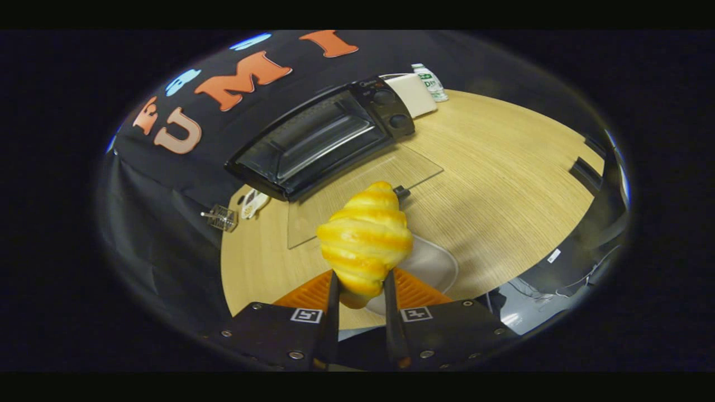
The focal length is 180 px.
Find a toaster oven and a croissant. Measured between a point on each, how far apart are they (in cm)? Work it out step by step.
Toaster oven: pixel (321, 137), depth ≈ 38.4 cm
Croissant: pixel (366, 239), depth ≈ 11.7 cm
Gap in the image plane ≈ 23.2 cm
Depth gap = 38.4 - 11.7 = 26.7 cm
Straight-line distance = √(gap in the image plane² + depth gap²) = √(23.2² + 26.7²) = 35.4 cm
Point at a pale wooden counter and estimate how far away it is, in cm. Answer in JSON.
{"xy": [503, 184], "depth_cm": 20.1}
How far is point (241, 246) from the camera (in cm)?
45.6
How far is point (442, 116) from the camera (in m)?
0.343
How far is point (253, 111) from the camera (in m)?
0.498
